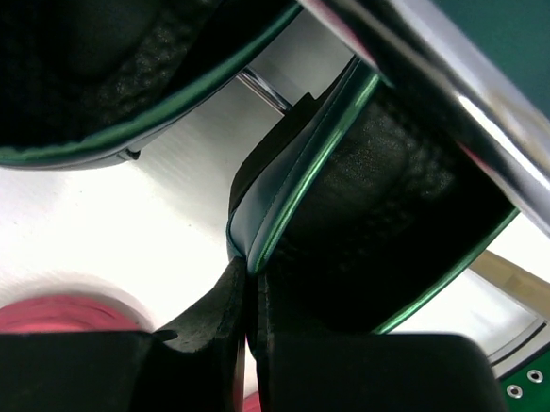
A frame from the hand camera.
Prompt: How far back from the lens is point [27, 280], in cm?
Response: About 23.5 cm from the camera.

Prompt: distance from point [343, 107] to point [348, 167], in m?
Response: 0.047 m

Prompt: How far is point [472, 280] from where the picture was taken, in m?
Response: It's about 0.273 m away.

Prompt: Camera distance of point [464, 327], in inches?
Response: I'd estimate 11.1 in.

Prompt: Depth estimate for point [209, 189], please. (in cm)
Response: Maybe 23.4 cm.

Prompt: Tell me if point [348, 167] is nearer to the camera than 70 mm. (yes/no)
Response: No.

